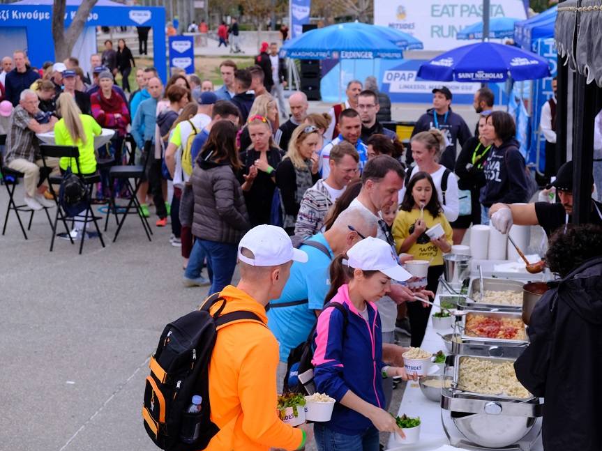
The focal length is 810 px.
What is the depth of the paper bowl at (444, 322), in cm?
477.3
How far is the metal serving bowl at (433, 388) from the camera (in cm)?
384.6
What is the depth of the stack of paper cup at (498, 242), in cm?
623.4
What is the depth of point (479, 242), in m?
6.23
